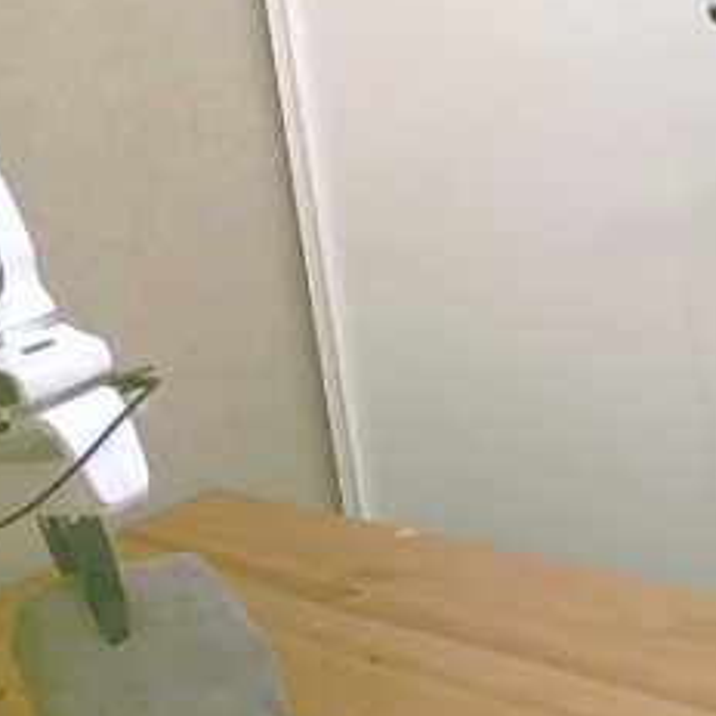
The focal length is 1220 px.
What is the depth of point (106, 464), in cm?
72.0
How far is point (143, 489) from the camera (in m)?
0.734
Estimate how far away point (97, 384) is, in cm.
74.1
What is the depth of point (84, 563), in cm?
79.2
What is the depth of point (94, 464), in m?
0.715
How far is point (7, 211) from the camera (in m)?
0.758
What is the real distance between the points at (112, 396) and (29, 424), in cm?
5.4
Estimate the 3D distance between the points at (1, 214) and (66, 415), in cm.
13.7
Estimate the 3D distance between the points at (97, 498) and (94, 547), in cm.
8.4
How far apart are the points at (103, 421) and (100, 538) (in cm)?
11.1
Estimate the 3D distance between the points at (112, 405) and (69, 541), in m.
0.120
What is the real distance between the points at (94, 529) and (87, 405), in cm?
11.0
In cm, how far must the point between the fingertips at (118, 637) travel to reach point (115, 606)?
2.6
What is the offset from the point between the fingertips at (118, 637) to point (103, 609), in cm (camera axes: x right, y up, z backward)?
-0.6, 2.2, 1.8
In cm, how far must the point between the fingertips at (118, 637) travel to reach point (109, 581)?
4.3
